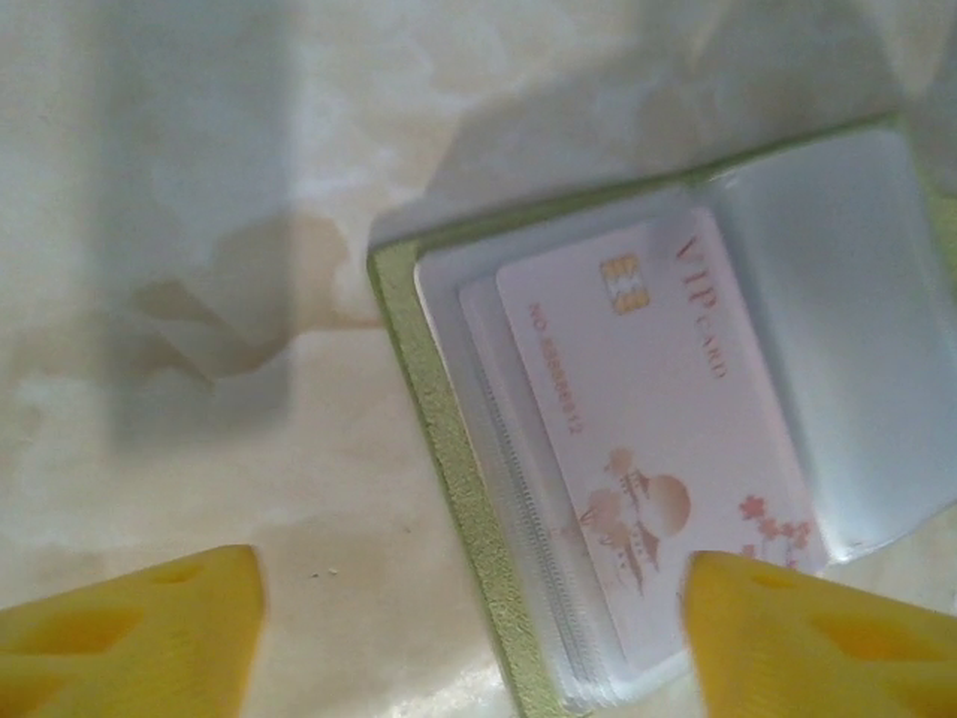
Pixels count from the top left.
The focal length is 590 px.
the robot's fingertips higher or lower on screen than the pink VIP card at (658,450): Lower.
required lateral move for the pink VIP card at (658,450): Right.
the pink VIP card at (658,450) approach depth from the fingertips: 3.6 cm.
